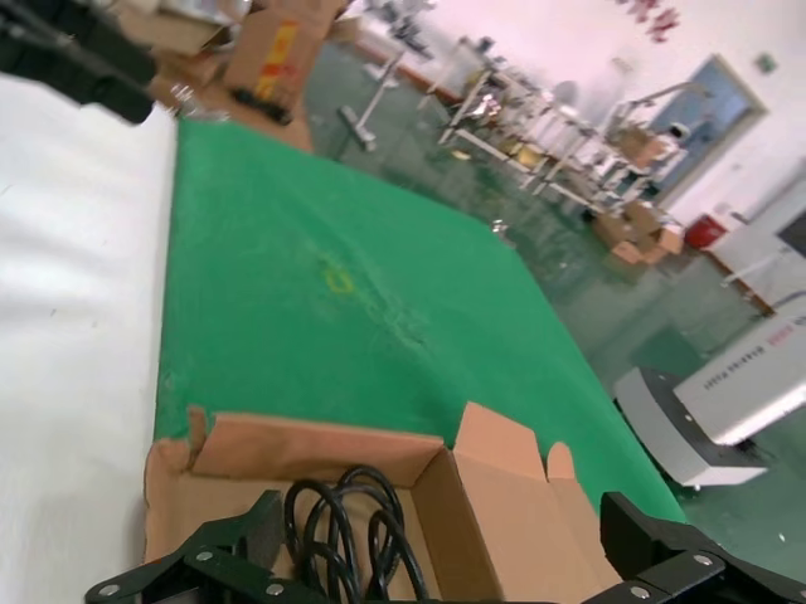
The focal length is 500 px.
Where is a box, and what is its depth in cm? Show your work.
Position in the image: (281, 38)
Endpoints: (243, 24), (315, 57)
Apparent span = sqrt((315 - 243)^2 + (57 - 24)^2) = 79 px
True span: about 22.0 cm
Depth = focal length * true span / apparent span = 500 * 22.0 / 79 = 139.2 cm
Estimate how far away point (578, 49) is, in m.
4.582
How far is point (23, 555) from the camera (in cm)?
24.0
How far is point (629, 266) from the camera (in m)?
4.583
